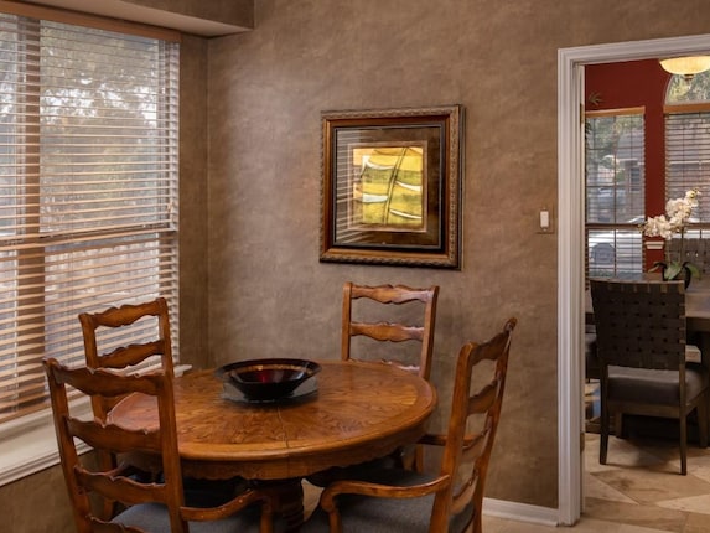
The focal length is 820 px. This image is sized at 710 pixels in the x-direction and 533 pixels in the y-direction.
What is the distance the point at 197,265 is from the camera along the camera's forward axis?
4.36 metres

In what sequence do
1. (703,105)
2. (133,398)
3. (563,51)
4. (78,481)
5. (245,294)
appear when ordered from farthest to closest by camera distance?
(703,105) > (245,294) > (563,51) > (133,398) > (78,481)

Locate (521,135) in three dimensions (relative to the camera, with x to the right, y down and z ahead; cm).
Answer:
(73, -58, 361)

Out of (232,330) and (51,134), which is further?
(232,330)

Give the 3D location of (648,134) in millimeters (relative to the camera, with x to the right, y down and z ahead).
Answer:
(2695, -1211, 7489)

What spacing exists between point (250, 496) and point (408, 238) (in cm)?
179

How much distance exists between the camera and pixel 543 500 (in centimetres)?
367

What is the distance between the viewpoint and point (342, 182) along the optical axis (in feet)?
13.3

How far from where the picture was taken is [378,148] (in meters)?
3.94

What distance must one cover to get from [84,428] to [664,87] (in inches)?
259

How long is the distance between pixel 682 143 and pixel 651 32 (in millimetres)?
4472

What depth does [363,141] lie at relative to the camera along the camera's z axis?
3.96 meters

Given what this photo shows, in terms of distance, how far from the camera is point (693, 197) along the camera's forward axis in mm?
5302

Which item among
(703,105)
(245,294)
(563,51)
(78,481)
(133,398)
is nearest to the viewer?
(78,481)

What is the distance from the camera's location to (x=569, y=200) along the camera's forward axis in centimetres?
353

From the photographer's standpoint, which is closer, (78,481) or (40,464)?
(78,481)

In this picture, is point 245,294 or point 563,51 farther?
point 245,294

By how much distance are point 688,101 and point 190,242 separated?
5.15m

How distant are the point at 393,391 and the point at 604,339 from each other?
5.93 feet

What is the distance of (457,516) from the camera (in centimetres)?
257

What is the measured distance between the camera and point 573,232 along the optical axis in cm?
355

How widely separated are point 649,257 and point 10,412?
19.0 ft

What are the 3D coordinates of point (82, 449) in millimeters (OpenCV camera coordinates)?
(-1145, 767, 3447)
